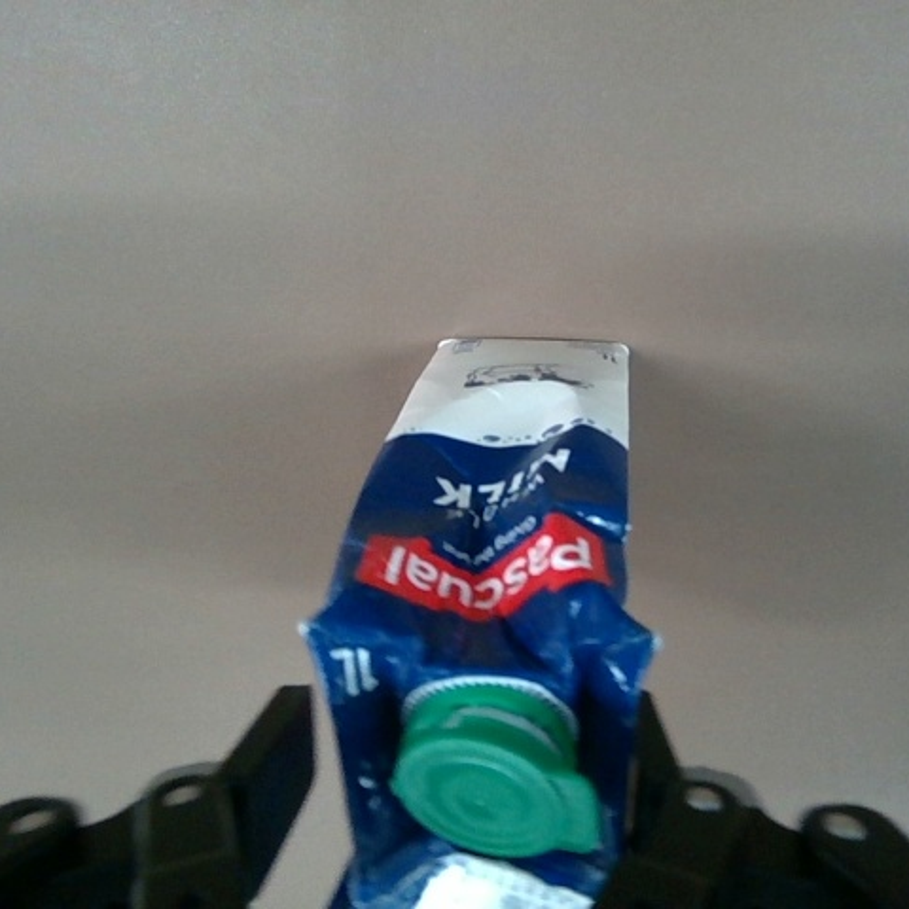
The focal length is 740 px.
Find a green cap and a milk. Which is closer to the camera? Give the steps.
Green cap: at (485, 773), depth ≈ 11.6 cm
Milk: at (497, 548), depth ≈ 15.1 cm
Compare the depths: 11.6 < 15.1
Answer: green cap
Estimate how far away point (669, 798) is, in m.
0.11
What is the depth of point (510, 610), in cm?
13.6
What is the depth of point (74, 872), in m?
0.10
